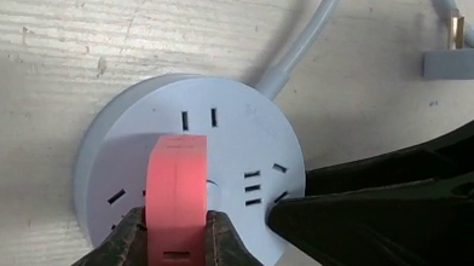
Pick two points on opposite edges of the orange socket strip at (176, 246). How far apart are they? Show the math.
Real size: about 1.3 cm
Opposite edges: (148, 246), (203, 246)
Size in the image = 203 - 148 = 55 px
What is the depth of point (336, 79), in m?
0.249
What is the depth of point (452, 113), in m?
0.285
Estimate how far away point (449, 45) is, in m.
0.266
